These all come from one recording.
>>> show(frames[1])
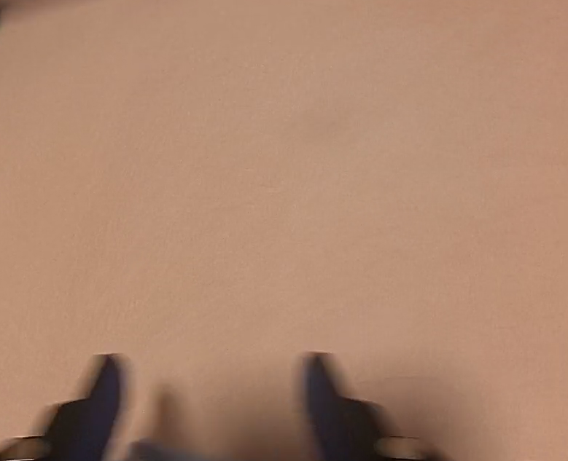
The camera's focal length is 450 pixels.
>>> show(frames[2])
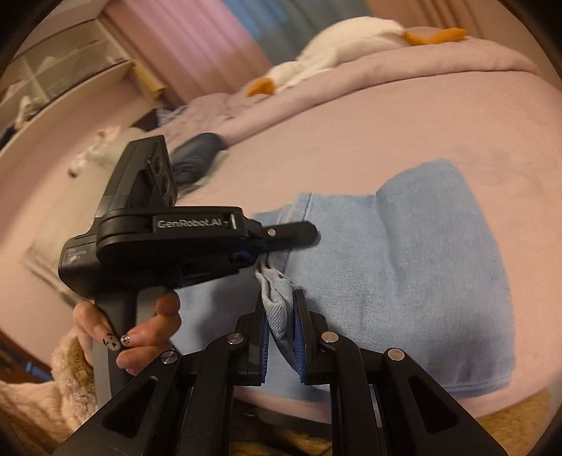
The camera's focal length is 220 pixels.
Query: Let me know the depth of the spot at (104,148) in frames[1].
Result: Approx. 24.3 centimetres.
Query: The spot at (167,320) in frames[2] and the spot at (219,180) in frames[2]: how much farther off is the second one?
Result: Approx. 44.8 centimetres.
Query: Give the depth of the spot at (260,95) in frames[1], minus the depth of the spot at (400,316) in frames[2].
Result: 14.5 centimetres.
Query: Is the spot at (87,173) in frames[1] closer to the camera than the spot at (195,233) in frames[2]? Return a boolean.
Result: False
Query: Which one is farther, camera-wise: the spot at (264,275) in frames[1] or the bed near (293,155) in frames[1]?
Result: The bed near (293,155) in frames[1].
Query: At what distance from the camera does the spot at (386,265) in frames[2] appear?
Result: Approx. 13.1 centimetres.
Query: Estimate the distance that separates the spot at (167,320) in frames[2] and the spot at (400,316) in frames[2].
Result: Approx. 13.6 centimetres.
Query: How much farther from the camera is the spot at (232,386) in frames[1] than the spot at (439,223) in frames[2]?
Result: 3.6 centimetres.
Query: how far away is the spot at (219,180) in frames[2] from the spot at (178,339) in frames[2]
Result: Approx. 45.9 centimetres.
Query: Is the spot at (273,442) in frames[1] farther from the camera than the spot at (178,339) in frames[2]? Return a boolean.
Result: False
